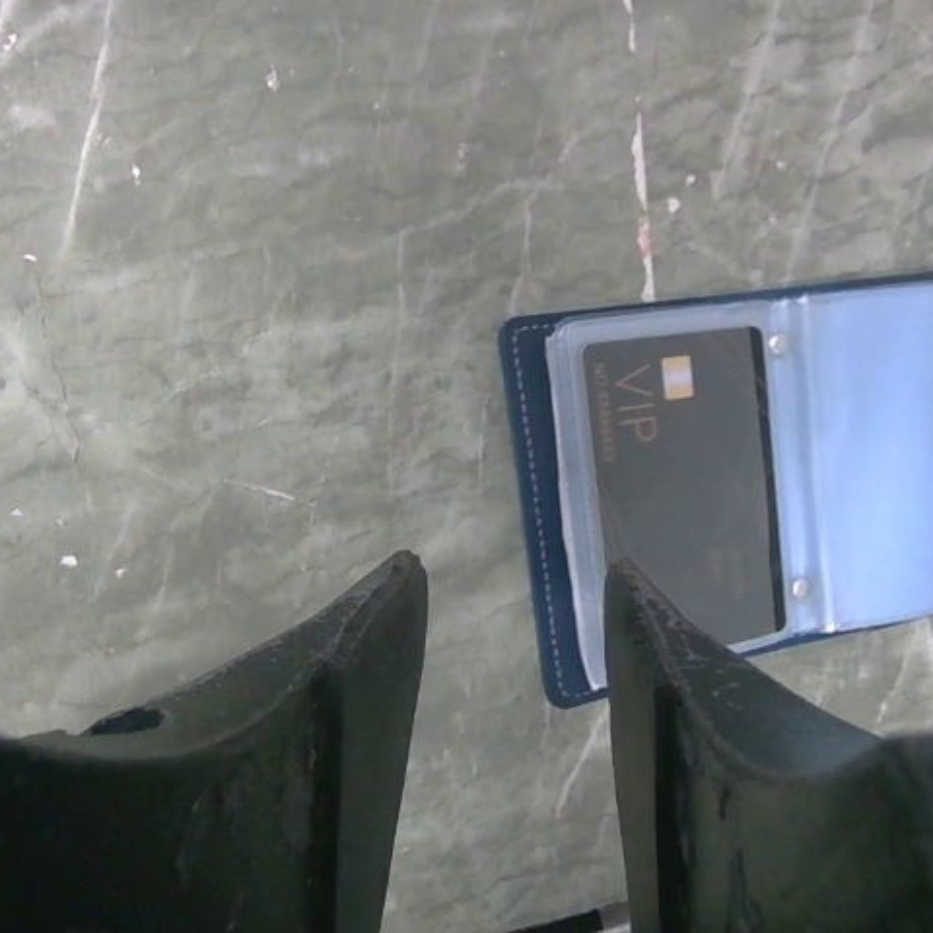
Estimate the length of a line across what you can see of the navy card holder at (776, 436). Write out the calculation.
Actual size ≈ 9.8 cm
Edges: (809, 287), (854, 628)
Size in pixels = √((854 − 809)² + (628 − 287)²) = 344 px
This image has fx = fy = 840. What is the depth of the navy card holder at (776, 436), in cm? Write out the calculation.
Distance = focal length × actual size / size in pixels = 840 × 9.8 / 344 = 23.9 cm
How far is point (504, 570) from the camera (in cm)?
22.2
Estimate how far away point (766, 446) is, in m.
0.229
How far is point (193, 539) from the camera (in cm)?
19.9
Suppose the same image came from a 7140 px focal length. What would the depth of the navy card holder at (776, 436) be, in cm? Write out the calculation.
Distance = focal length × actual size / size in pixels = 7140 × 9.8 / 344 = 203.4 cm
